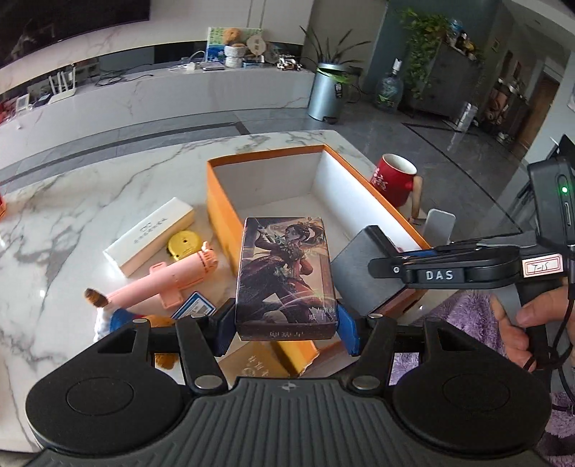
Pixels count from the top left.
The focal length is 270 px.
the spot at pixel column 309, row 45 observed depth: 170.4 cm.
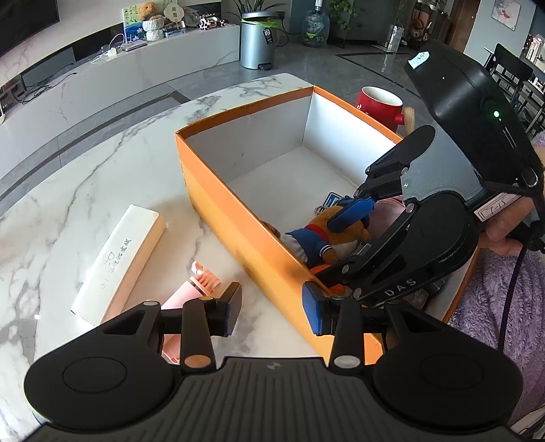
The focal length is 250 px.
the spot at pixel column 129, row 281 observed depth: 24.5 cm.
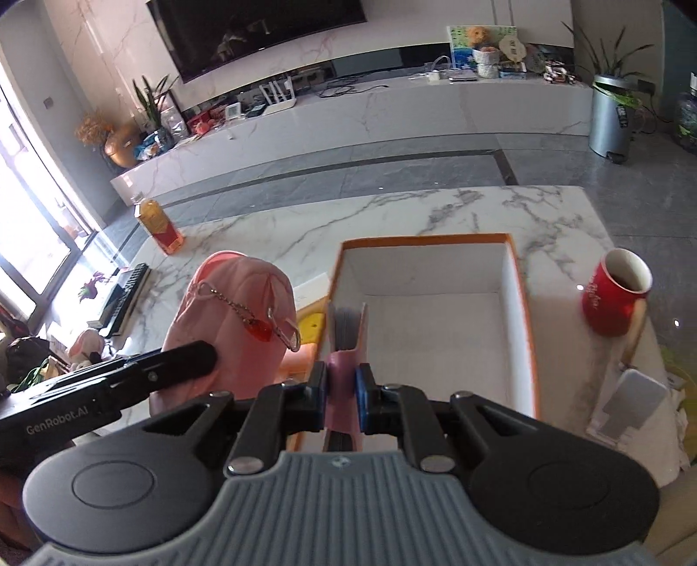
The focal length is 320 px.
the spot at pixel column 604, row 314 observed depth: 32.0 cm.
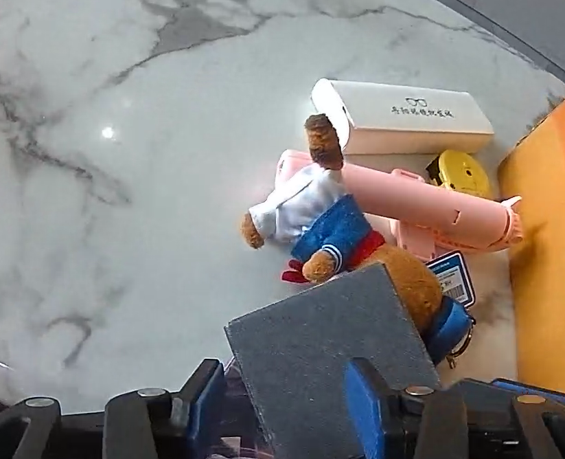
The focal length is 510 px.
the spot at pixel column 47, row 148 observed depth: 27.4 cm.
